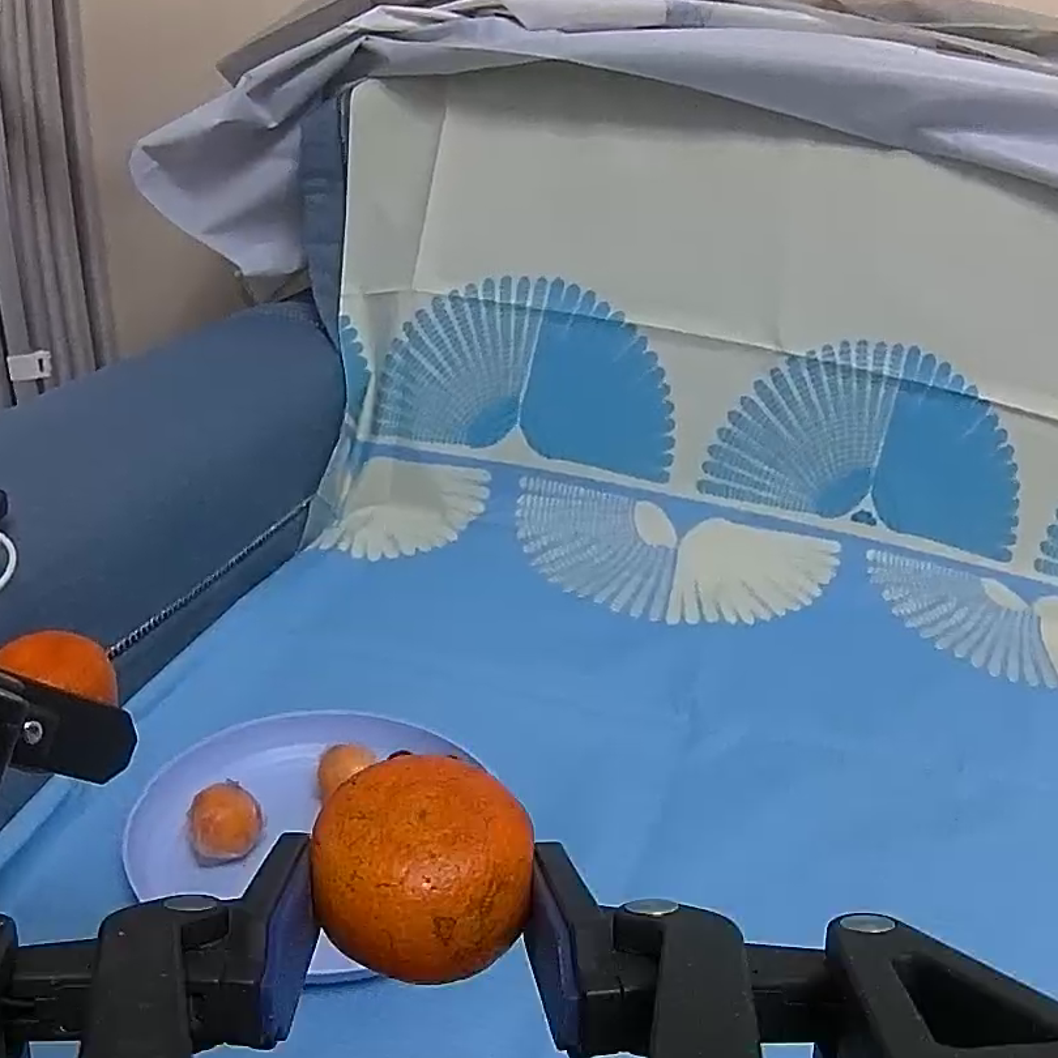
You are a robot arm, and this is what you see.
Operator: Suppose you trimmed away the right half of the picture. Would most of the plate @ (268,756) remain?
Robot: yes
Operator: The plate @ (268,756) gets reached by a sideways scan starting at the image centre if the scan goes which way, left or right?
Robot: left
